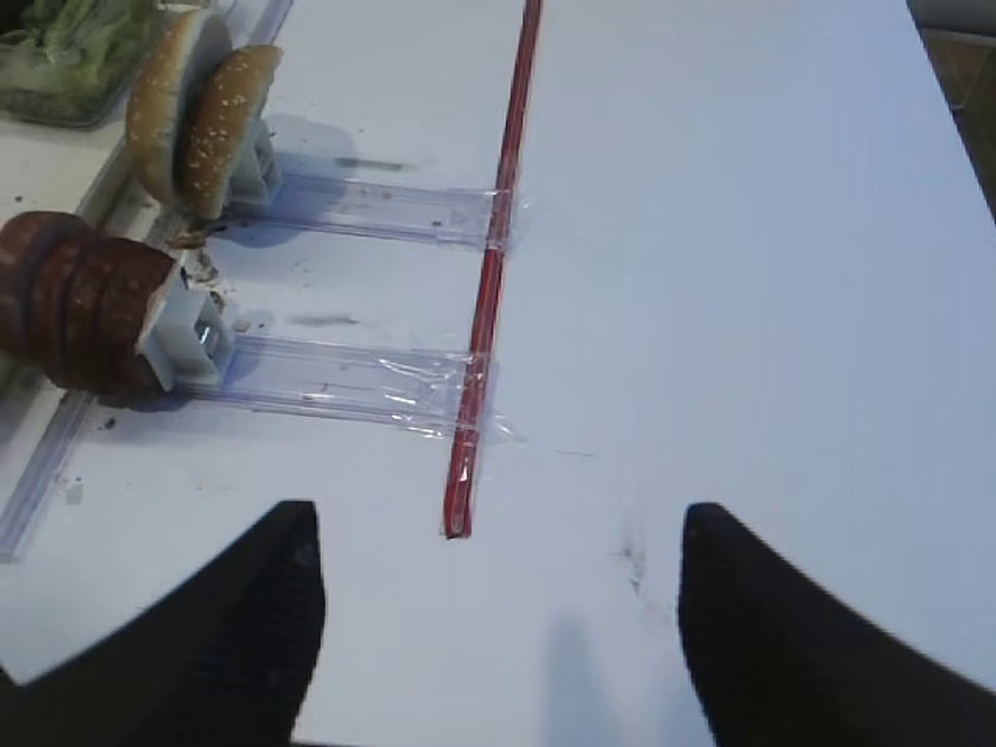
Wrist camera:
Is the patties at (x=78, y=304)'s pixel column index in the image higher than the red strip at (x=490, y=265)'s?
no
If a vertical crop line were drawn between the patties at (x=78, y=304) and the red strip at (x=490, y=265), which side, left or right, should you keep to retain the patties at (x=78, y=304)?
left
